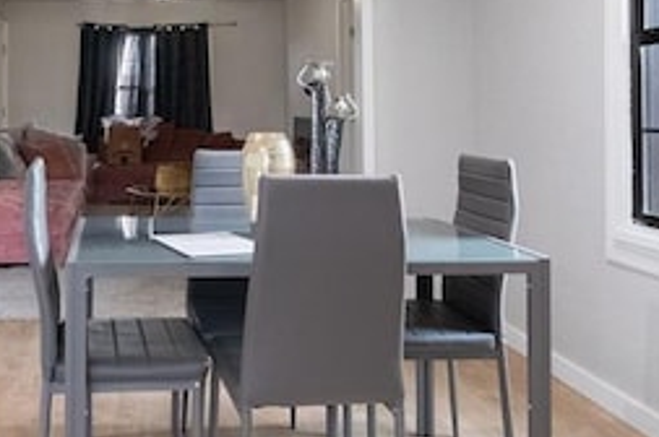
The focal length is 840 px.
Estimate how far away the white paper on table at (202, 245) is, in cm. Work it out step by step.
Edge pixels: (162, 245), (253, 242)
Actual size: about 24.0 cm
Apparent size = sqrt((253 - 162)^2 + (245 - 242)^2) = 91 px
Distance from the camera = focal length * actual size / apparent size = 840 * 24.0 / 91 = 221.5 cm
